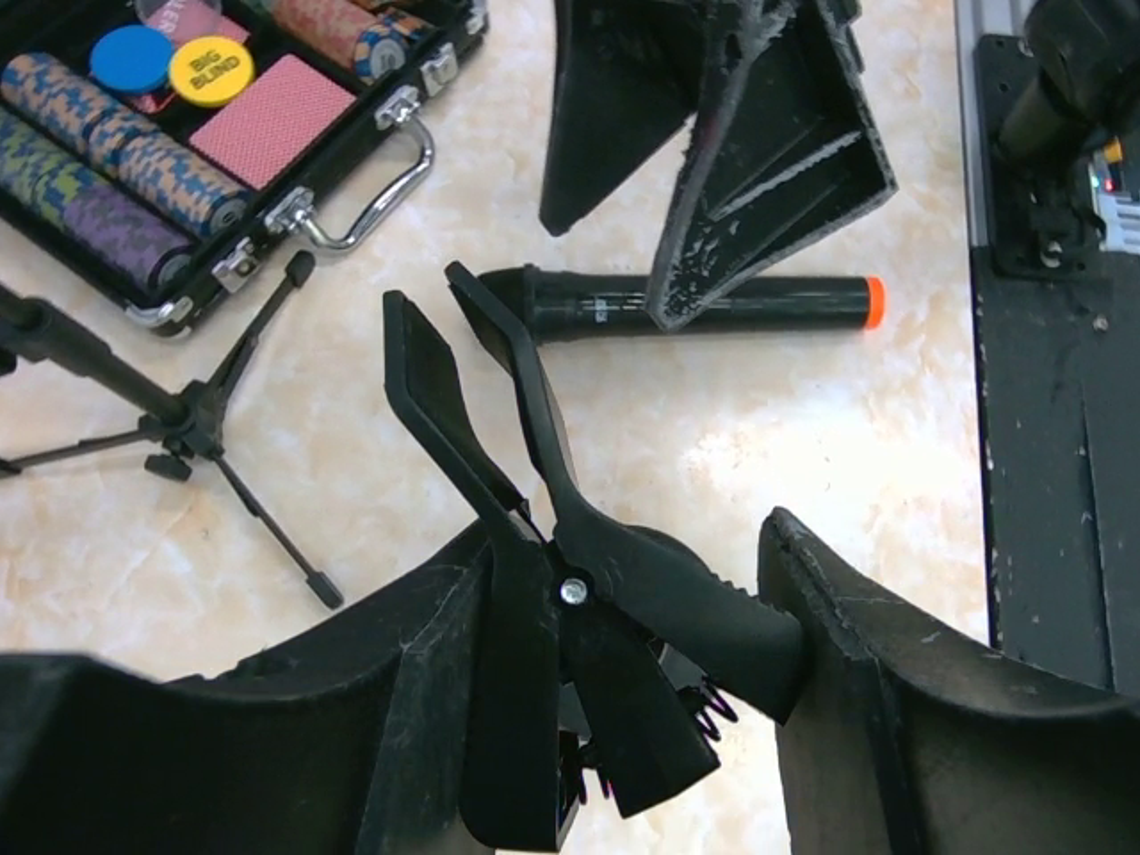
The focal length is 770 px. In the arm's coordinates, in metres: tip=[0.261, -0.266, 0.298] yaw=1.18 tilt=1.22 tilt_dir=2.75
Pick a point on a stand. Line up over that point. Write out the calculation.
Stand: at (31, 330)
Where the gripper would land: (637, 646)
Error right in the image ≈ -0.230 m
Error up in the image ≈ 0.100 m
Image right, in the arm's axes = (cos(yaw), sin(yaw)) = (cos(1.18), sin(1.18)) = (0.381, 0.925)
Image up, in the arm's axes = (-sin(yaw), cos(yaw)) = (-0.925, 0.381)
Move = error right × image right + error up × image up = -0.230 × (0.381, 0.925) + 0.100 × (-0.925, 0.381) = (-0.180, -0.175) m
New position = tip + move = (0.261, -0.266) + (-0.180, -0.175) = (0.081, -0.441) m
Length of the move = √((-0.180)² + (-0.175)²) = 0.251 m
Lined up before the move (within 0.02 m)? 0.251 ≥ 0.02, so no
